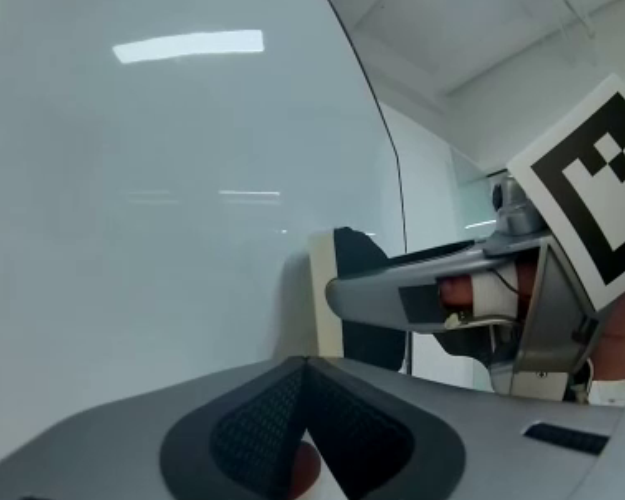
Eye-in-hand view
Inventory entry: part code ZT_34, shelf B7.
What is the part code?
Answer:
The part code is ZT_34.
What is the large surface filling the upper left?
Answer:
It is a glossy, pale whiteboard-like surface.
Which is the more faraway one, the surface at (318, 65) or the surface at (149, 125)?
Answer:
The surface at (318, 65).
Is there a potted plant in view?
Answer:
No, there is no potted plant in view.
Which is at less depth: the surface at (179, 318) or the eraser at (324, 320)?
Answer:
The surface at (179, 318).
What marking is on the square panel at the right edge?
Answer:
It has a black and white blocky pattern, like a fiducial marker.
